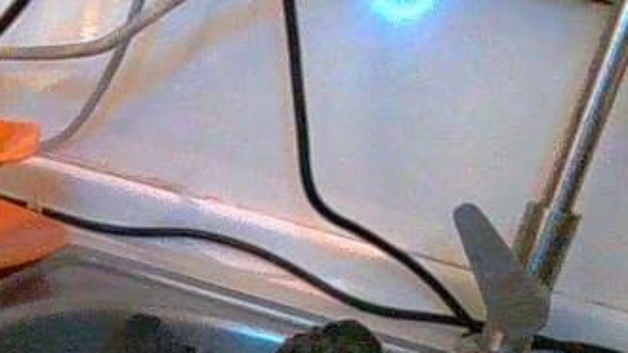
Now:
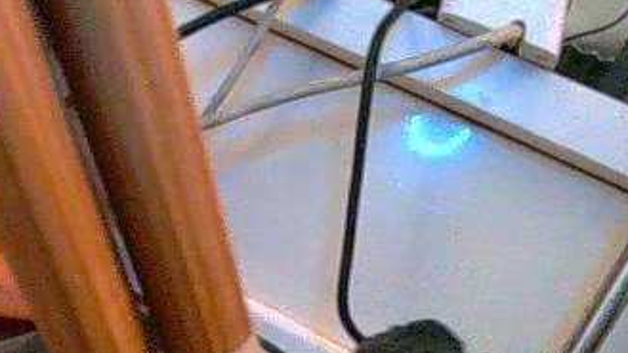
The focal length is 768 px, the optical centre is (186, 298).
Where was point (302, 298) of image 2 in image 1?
[274, 190]
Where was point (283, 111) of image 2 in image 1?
[212, 0]
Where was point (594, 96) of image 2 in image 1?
out of view
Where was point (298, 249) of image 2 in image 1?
[260, 141]
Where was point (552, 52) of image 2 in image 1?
out of view
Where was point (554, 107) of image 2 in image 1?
out of view
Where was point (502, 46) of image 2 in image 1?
out of view
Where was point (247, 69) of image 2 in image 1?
out of view
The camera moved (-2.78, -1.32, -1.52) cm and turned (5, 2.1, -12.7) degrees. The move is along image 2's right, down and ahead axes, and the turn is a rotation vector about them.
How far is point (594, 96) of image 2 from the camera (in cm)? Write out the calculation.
Match in image 1: out of view, so can't triangulate
Depth ≈ 42.2 cm
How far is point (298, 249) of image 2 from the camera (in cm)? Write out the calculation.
Match in image 1: (260, 141)
Lens distortion: small
Corrected for the turn = (260, 141) rotated by (-5, -2.1, 12.7) degrees = (256, 226)
Shift in x = 256 − 298 = -42 px
Pixels from centre = 256 − 186 = 70 px
Depth = (focal length × move right − pixels from centre × move ahead) / shift = (768 × (-2.78) − 70 × (-1.52)) / (-42) = (-2135.04 − (-106.4)) / (-42) = -2028.64 / (-42) = 48.3 cm
